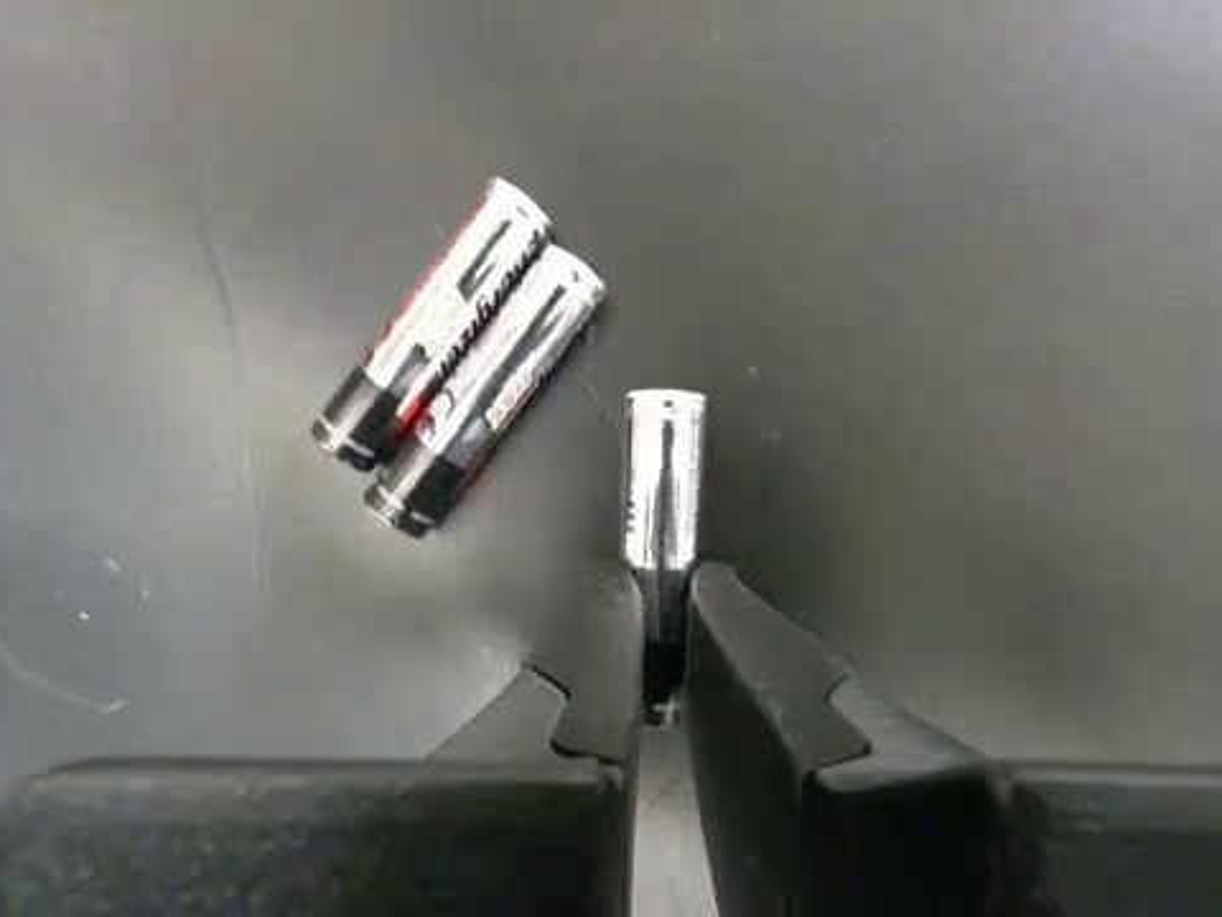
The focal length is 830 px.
What's the end-to-end length of the battery near (462,291)? Tell me briefly.
Maybe 1.8in.
